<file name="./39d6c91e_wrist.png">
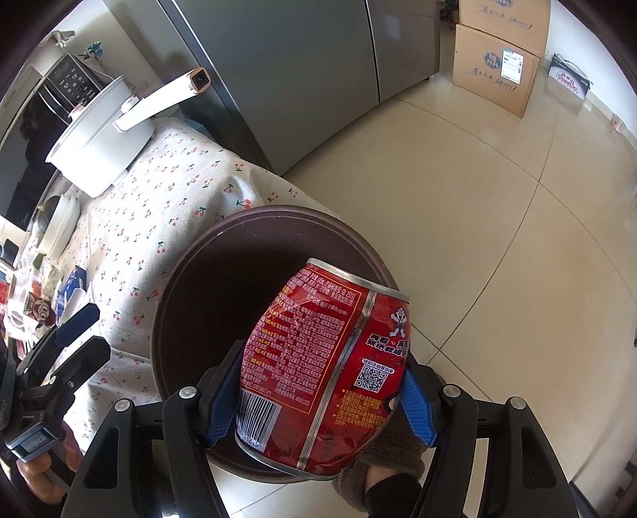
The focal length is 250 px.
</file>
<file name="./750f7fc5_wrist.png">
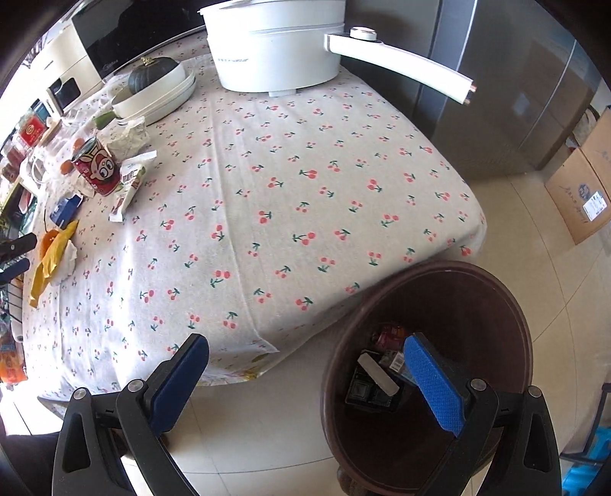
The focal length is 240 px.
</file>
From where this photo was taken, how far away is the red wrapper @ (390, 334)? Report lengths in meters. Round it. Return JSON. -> {"estimate_m": 0.43}
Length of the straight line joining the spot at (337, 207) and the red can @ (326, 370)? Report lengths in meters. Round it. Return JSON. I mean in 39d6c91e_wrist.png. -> {"estimate_m": 0.50}
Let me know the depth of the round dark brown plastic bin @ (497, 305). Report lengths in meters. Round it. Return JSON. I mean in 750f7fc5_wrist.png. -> {"estimate_m": 0.21}
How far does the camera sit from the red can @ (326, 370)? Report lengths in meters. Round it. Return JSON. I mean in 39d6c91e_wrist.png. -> {"estimate_m": 0.08}
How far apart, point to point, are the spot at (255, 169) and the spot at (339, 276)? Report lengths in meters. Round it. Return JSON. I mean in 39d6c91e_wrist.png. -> {"estimate_m": 0.21}
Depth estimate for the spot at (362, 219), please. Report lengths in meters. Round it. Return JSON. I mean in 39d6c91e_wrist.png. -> {"estimate_m": 0.52}
